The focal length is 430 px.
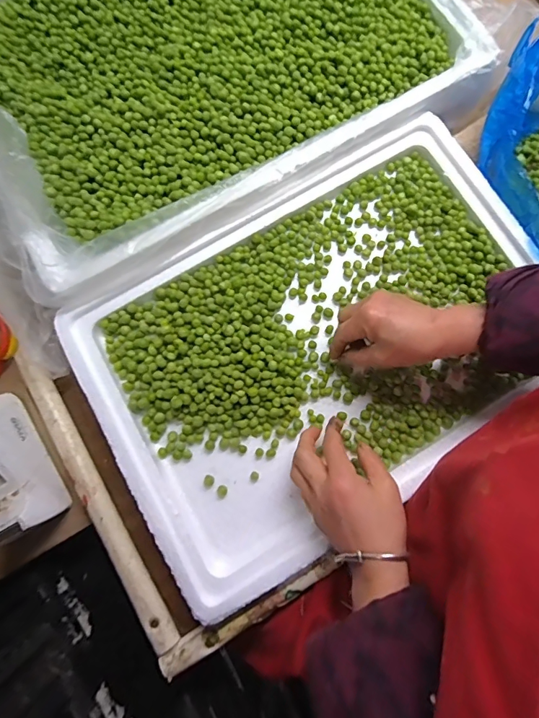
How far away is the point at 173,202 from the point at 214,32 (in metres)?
0.263

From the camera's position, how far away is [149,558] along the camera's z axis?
497 mm

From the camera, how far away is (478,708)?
213 mm

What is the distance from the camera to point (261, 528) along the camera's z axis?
0.468 metres

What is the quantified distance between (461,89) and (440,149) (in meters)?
0.078

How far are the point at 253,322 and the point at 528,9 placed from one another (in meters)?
0.487

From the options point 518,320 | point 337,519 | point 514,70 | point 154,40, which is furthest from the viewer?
point 154,40

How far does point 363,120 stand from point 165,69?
26.3 cm

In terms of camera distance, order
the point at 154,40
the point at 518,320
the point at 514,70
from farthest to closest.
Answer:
the point at 154,40 > the point at 514,70 > the point at 518,320

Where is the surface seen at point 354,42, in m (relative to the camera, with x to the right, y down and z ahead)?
(0.111, -0.411, 0.503)

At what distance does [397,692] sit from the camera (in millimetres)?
305

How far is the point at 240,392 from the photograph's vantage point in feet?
1.547

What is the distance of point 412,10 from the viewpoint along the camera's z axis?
49.7 cm

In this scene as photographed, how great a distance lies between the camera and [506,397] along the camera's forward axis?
45.6 centimetres

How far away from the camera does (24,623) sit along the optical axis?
0.504 meters

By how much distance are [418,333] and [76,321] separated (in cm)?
36.6

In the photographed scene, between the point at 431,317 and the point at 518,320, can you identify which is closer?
the point at 518,320

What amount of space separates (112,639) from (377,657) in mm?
354

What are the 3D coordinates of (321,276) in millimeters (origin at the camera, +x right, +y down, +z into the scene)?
(63, -101, 491)

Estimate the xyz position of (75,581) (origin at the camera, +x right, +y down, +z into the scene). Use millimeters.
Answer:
(-222, 252, 550)

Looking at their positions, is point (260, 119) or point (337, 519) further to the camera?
point (260, 119)

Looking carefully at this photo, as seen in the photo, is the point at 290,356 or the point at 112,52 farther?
the point at 112,52

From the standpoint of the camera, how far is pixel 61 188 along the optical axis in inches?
19.52
